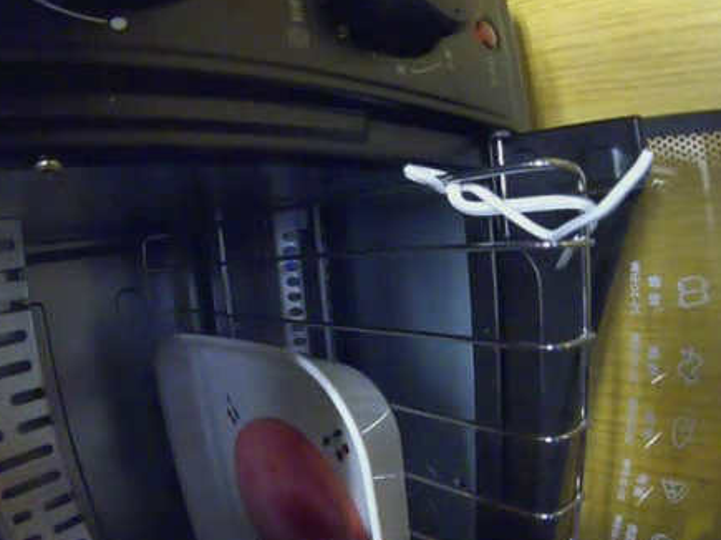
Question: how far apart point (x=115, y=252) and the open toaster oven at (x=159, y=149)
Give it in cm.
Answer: 18.9 cm

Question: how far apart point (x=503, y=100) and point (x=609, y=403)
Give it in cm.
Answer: 11.1 cm

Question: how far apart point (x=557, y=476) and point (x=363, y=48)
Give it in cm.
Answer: 13.4 cm

